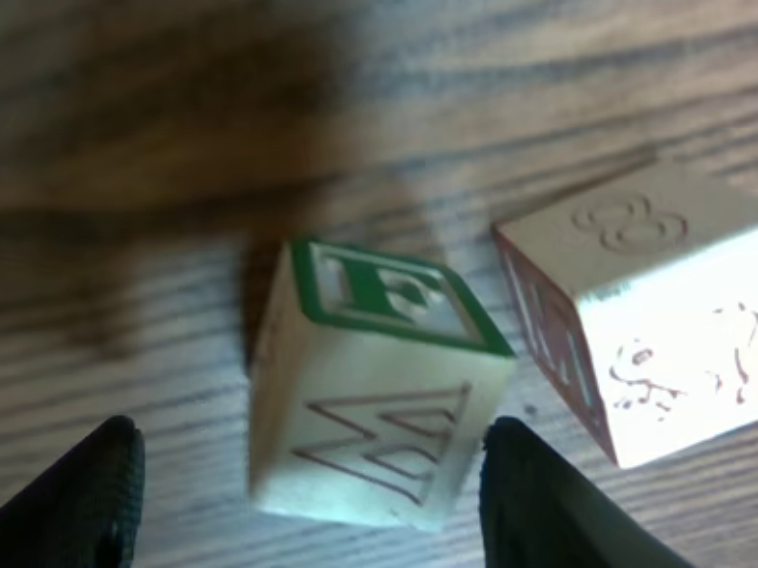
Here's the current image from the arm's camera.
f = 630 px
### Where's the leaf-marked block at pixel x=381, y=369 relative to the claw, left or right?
right

